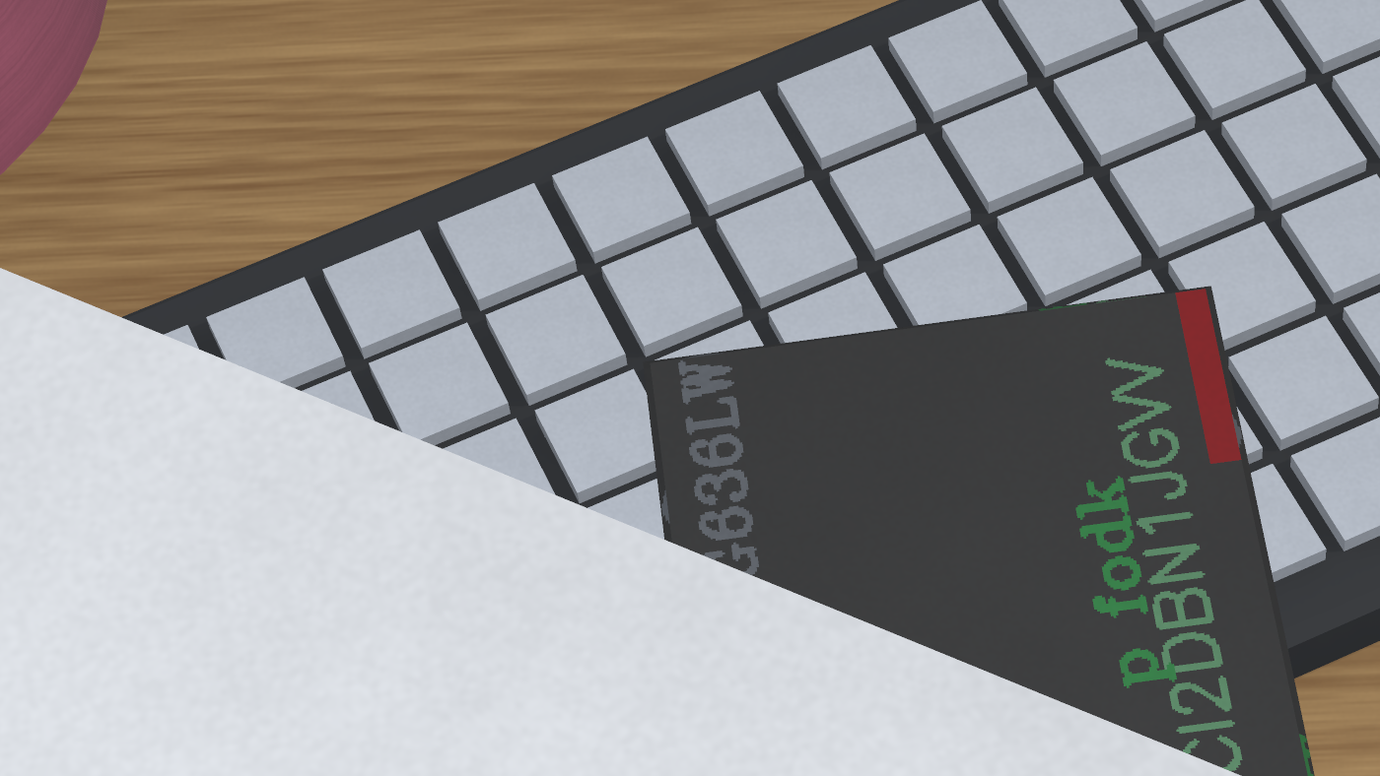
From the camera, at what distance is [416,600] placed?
265 millimetres

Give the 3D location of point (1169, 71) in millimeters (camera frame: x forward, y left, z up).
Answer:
(661, -74, 49)

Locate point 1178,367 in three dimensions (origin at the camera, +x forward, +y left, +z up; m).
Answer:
(0.470, -0.053, 0.002)

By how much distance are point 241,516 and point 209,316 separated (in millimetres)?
381

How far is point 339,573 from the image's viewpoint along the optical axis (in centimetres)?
26.7

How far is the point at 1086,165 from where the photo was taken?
65.3 cm

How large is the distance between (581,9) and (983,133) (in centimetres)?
7.8

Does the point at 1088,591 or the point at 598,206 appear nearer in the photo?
the point at 1088,591

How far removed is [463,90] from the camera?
68.8 centimetres

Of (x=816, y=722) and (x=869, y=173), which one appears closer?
(x=816, y=722)

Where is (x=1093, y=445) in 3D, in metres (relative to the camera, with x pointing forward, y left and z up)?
(0.465, -0.044, -0.006)

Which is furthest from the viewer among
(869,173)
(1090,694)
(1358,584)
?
(869,173)

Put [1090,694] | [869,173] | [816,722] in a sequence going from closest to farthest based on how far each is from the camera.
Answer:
1. [816,722]
2. [1090,694]
3. [869,173]

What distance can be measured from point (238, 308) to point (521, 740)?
0.394m

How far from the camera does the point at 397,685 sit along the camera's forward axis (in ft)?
0.859

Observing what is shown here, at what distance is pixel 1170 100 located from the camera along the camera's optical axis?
2.147ft

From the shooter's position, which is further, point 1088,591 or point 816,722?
point 1088,591

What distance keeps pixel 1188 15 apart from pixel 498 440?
0.423ft

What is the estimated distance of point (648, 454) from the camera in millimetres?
628

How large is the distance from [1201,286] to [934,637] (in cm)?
19.3

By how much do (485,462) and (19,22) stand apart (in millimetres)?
109

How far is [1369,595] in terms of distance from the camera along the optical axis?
23.99 inches

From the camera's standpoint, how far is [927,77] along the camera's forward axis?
26.01 inches
